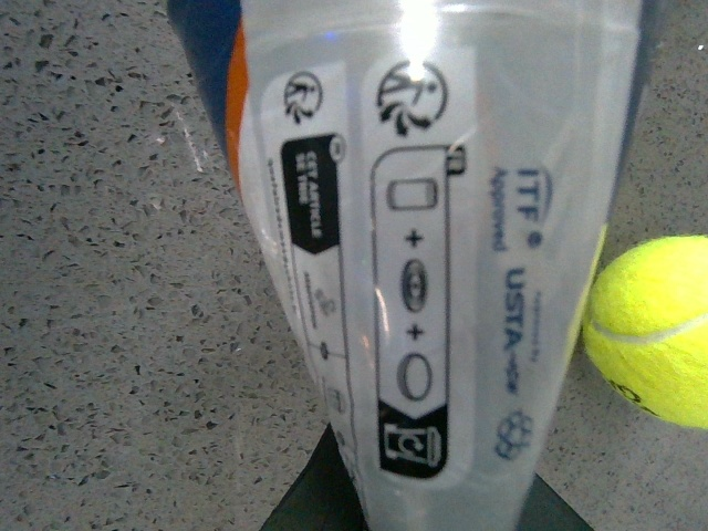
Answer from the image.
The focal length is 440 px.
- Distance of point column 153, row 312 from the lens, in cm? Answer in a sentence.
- The depth of point column 153, row 312 is 12.2 centimeters.
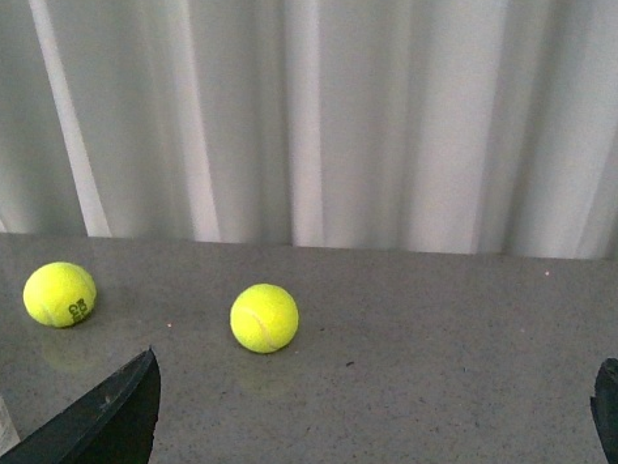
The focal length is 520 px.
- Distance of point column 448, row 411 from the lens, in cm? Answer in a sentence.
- The depth of point column 448, row 411 is 45.2 centimeters.
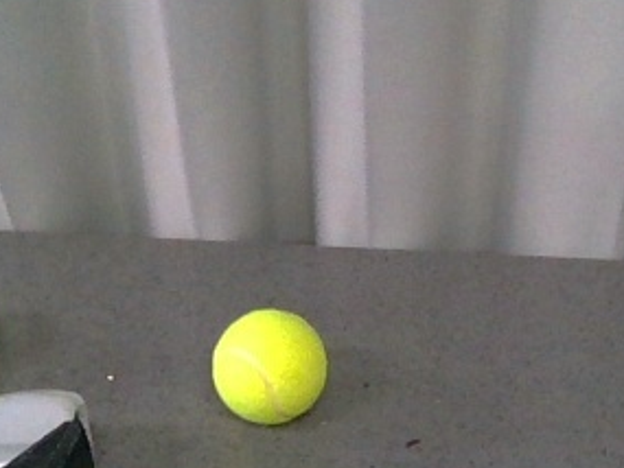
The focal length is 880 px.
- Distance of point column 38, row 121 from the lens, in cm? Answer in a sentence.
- The depth of point column 38, row 121 is 71.9 centimeters.
